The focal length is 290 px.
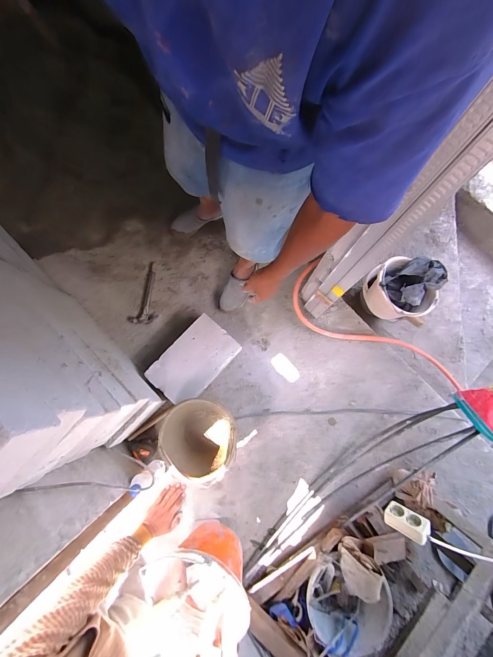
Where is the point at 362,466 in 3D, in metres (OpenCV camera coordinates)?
(0.454, 0.539, 1.125)

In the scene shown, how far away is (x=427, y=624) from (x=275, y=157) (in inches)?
58.79

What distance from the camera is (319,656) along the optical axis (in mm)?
855

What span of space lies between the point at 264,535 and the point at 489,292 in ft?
5.709

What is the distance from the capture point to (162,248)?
50.48 inches

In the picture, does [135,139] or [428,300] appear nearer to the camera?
[428,300]

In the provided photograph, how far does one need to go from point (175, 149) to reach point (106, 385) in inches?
24.61

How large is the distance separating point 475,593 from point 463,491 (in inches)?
17.73

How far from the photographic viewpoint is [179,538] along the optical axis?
1126mm

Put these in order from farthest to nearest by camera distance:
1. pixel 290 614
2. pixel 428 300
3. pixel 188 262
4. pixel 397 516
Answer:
pixel 188 262
pixel 428 300
pixel 290 614
pixel 397 516

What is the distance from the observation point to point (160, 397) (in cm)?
105.8

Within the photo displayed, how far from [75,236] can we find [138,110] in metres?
0.747

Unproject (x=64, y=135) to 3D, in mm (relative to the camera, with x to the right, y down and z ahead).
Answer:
(-861, -916, 1365)

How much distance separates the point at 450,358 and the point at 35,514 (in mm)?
1638

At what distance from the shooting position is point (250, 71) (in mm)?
237

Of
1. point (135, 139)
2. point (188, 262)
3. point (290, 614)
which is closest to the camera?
point (290, 614)

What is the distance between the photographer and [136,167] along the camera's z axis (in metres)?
1.456

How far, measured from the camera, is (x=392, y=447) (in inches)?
44.83

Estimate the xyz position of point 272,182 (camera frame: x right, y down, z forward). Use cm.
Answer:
(4.9, -27.8, 54.8)

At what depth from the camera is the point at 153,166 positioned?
4.819ft

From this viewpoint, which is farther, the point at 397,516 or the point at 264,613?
the point at 264,613

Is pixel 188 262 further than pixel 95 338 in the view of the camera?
Yes

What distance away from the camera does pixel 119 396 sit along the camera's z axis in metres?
0.784
